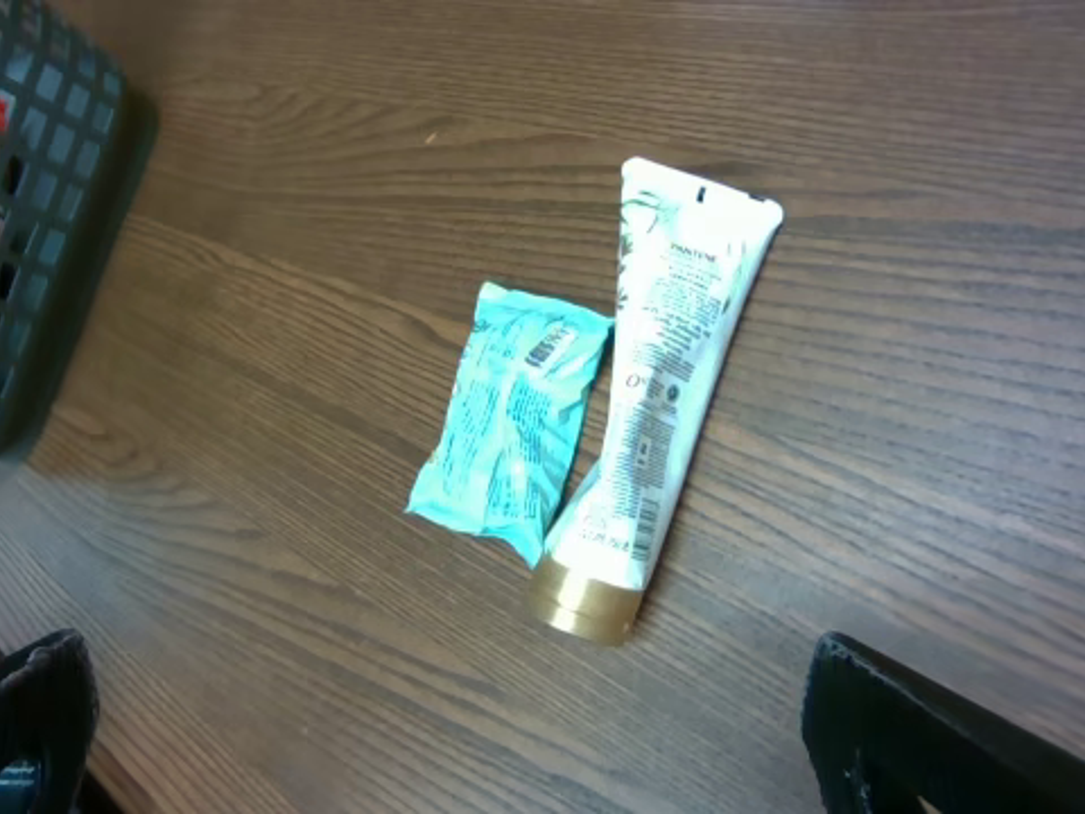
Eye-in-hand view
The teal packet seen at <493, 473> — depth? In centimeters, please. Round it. 35cm
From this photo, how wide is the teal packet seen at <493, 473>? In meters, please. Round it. 0.06m
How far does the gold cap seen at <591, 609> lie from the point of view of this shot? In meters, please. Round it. 0.30m
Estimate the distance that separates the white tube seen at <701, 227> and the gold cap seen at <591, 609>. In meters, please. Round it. 0.17m
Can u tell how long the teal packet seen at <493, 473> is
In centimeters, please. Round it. 12cm
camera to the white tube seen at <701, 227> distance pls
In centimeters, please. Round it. 31cm
